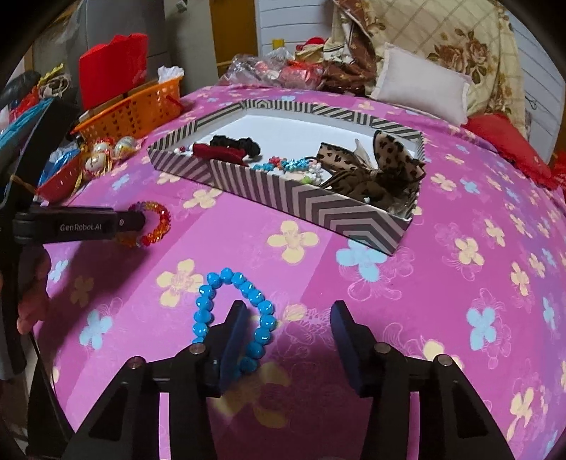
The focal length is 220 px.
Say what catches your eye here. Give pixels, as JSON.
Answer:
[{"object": "rainbow bracelet", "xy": [156, 226]}, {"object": "blue bead bracelet", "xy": [266, 322]}]

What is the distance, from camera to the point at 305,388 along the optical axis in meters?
0.099

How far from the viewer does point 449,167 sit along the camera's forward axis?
9.79 inches

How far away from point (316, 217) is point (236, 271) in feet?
0.237

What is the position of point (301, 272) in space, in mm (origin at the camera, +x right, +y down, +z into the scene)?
(11, 14, 146)

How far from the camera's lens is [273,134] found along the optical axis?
0.957 ft

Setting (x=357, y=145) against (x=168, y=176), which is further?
(x=168, y=176)

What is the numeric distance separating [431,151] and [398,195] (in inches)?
8.89

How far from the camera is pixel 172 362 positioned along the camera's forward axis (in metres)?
0.065

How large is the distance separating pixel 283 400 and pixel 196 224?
0.155m

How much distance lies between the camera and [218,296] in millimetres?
136

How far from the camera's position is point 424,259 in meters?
0.147

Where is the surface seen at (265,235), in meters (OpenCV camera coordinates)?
(-0.015, -0.013, 0.169)

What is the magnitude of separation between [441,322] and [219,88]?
914 mm

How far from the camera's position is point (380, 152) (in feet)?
0.456

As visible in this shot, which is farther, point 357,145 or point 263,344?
point 357,145

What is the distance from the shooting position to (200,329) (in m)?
0.115
